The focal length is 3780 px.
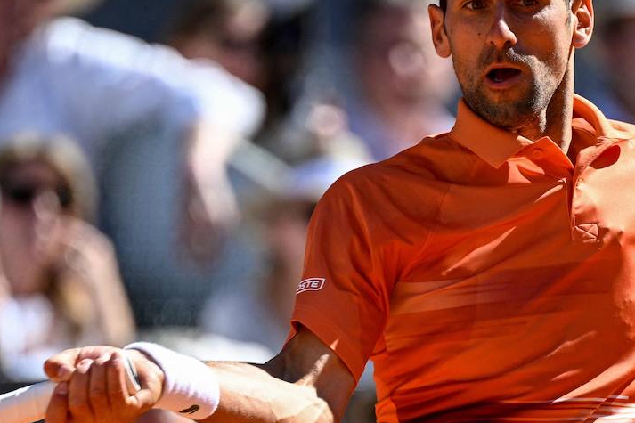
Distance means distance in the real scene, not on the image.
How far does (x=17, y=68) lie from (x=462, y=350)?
9.52 meters

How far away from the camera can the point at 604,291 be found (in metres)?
6.49

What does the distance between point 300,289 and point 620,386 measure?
57cm

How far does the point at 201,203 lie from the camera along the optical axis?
15.5 metres

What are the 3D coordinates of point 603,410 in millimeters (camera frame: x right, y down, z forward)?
(489, 341, 6470)

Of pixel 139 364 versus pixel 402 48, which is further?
pixel 402 48

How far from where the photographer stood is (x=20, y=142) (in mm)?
15040

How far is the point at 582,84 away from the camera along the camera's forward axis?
54.7 feet

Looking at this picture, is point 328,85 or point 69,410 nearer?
point 69,410

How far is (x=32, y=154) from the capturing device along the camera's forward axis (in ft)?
49.1

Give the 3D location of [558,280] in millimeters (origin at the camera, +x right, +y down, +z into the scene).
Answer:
(413, 119, 6481)

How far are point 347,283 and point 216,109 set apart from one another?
9.46 meters

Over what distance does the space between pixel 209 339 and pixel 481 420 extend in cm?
858

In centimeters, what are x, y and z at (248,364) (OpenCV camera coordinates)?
(-12, 26, 636)

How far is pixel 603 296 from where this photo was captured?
6.49 meters

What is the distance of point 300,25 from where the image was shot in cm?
1626

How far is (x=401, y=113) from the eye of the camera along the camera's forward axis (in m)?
16.1

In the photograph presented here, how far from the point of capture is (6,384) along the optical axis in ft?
42.4

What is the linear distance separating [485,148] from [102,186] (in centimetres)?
938

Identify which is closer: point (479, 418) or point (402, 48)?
point (479, 418)

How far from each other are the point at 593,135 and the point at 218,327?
8.53 meters
